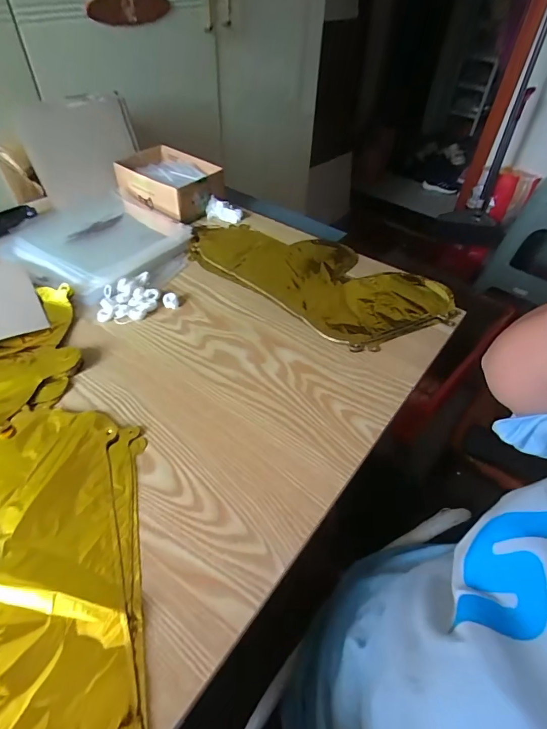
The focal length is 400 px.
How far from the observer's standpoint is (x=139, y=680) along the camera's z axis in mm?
294

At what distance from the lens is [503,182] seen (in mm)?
2250

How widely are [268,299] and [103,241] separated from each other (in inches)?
11.96

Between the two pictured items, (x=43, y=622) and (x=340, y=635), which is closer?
(x=43, y=622)

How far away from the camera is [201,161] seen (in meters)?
0.821

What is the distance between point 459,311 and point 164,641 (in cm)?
56.3

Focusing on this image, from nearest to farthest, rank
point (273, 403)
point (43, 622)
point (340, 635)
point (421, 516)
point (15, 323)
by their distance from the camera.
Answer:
point (43, 622)
point (340, 635)
point (273, 403)
point (15, 323)
point (421, 516)

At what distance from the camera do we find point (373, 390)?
1.644 feet

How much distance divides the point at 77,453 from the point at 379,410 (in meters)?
0.335

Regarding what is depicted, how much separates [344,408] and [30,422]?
0.352 meters

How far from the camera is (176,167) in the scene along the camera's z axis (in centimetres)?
83.0

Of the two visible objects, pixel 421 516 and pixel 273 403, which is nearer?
pixel 273 403

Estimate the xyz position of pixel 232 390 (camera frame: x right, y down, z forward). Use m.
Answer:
(-0.050, 0.032, 0.493)

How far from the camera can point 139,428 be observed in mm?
445

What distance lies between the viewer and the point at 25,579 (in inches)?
13.10

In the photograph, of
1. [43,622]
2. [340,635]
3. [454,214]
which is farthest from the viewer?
[454,214]

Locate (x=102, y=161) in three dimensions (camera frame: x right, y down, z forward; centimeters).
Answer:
(-39.7, -47.2, 93.3)

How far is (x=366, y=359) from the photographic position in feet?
1.771

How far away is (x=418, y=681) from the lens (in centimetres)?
23.0

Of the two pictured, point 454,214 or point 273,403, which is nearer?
point 273,403

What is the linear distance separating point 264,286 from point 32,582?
47.2 centimetres

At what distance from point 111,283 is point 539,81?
2493mm

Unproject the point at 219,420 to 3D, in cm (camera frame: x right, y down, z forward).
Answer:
(-6.1, 6.4, 46.0)
